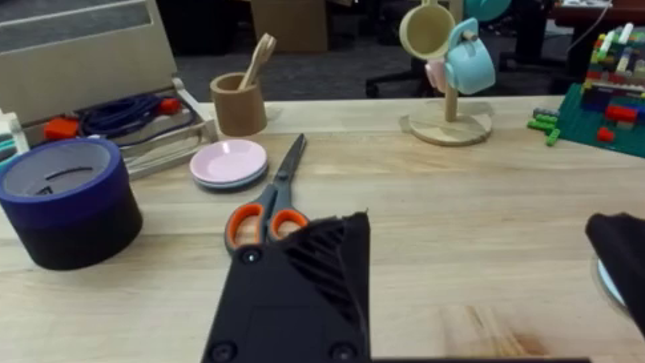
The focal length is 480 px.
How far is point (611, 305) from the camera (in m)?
0.371
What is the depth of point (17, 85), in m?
0.520
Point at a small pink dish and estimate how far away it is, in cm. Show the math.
Position in the image: (230, 161)
Opposite edges: (190, 168), (264, 154)
Size in pixels = √((264 − 190)² + (168 − 154)²) = 75 px
Actual size ≈ 7.8 cm
Distance = focal length × actual size / size in pixels = 480 × 7.8 / 75 = 49.9 cm
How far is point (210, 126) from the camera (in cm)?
55.6
